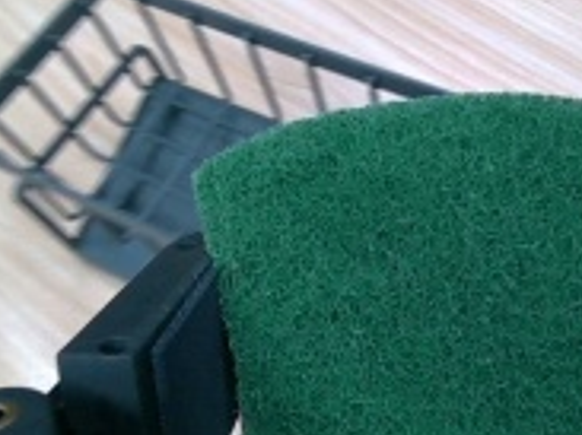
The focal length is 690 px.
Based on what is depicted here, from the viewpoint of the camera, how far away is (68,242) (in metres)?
0.345

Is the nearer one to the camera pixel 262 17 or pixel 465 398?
pixel 465 398

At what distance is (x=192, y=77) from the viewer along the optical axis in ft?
1.327

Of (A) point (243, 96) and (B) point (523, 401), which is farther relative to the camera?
(A) point (243, 96)

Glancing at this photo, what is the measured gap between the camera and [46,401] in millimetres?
72

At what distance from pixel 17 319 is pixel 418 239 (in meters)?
0.309

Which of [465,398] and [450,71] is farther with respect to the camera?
[450,71]

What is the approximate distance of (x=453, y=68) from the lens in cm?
37.0

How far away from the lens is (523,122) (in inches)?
3.19

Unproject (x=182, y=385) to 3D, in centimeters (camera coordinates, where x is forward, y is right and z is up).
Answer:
(7.7, -1.1, -1.8)

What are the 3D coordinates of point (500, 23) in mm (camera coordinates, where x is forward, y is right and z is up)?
(378, 118, 110)

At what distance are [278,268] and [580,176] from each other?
3.8 centimetres

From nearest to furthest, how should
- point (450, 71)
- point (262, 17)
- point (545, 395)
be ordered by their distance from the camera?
point (545, 395) < point (450, 71) < point (262, 17)

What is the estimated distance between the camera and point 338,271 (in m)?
0.082

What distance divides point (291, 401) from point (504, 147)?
1.57 inches

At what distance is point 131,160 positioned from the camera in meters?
0.344

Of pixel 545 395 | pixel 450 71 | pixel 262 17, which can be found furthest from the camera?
pixel 262 17

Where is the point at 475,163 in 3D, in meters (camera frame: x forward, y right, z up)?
(0.081, 0.022, 0.007)

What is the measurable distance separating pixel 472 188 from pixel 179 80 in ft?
0.940

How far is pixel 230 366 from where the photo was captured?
0.090m

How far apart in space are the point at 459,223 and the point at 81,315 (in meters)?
0.293

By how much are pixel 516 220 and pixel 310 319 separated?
0.027 metres

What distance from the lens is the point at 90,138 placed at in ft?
1.305
